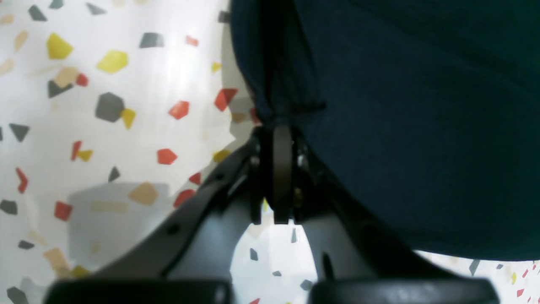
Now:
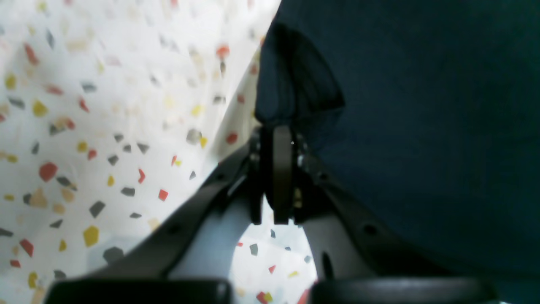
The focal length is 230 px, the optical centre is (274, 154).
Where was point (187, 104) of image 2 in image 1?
[92, 48]
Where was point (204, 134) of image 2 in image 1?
[129, 104]
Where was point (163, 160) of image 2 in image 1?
[58, 152]
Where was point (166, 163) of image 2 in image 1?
[64, 156]
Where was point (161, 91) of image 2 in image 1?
[39, 25]
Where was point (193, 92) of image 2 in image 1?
[99, 26]
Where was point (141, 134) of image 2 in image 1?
[11, 108]
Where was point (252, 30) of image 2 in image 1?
out of view
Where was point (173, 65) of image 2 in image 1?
out of view
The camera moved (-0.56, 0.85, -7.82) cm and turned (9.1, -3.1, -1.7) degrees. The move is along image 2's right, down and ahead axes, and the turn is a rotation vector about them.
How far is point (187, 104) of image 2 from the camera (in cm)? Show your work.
Same point in image 1: (92, 48)
Lens distortion: small
Corrected for the turn = (92, 48) rotated by (-9.1, 3.1, 1.7) degrees = (123, 88)
Shift in x = 123 - 187 = -64 px
Pixels from centre = 123 - 274 = -151 px
Depth = (focal length * move right - pixels from centre * move ahead) / shift = (230 * (-0.56) - (-151) * (-7.82)) / (-64) = (-128.8 - 1180.82) / (-64) = -1309.62 / (-64) = 20.5 cm
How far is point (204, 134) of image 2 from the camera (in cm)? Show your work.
Same point in image 1: (129, 104)
Lens distortion: small
Corrected for the turn = (129, 104) rotated by (-9.1, 3.1, 1.7) degrees = (150, 138)
Shift in x = 150 - 204 = -54 px
Pixels from centre = 150 - 274 = -124 px
Depth = (focal length * move right - pixels from centre * move ahead) / shift = (230 * (-0.56) - (-124) * (-7.82)) / (-54) = (-128.8 - 969.68) / (-54) = -1098.48 / (-54) = 20.3 cm
